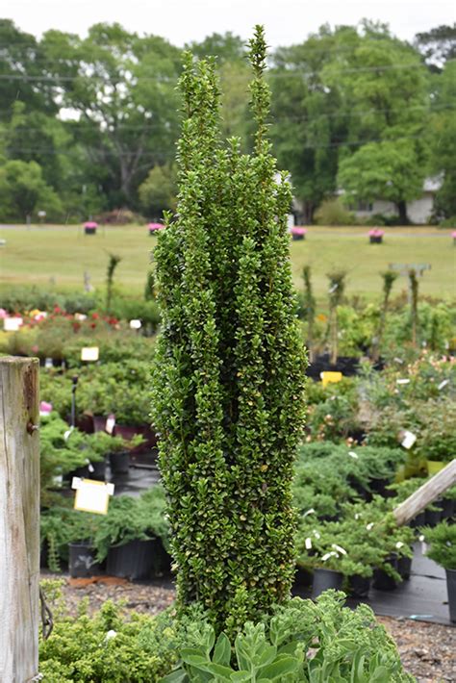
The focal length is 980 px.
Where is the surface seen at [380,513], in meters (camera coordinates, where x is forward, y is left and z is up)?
(5.75, -0.90, -1.01)

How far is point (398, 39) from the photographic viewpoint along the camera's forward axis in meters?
31.7

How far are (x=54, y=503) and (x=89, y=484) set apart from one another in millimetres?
1657

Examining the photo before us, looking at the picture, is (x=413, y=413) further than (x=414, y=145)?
No

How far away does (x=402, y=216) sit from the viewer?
28.2 m

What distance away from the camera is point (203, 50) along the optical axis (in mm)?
32500

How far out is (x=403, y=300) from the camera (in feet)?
57.8

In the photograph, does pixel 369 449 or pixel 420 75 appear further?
pixel 420 75

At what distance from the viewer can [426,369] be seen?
29.2 ft

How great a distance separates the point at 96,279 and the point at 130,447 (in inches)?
739

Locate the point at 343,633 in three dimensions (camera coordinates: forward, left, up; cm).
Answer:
(304, -36, -91)

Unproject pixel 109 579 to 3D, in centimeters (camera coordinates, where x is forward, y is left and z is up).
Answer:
(585, 71, -142)

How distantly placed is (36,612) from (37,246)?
24.9 m

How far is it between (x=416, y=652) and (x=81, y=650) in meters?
1.96

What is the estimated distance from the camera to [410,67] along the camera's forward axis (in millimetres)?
29125

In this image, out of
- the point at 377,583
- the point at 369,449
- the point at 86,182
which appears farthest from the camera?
the point at 86,182

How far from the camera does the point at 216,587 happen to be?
3188mm

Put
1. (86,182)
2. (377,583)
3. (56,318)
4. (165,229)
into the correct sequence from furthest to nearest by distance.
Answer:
(86,182) > (56,318) > (377,583) > (165,229)

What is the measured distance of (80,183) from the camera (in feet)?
98.2

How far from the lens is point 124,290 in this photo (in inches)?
923

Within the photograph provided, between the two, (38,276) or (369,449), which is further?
(38,276)

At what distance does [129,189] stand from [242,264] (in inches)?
1065

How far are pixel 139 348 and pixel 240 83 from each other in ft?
57.3
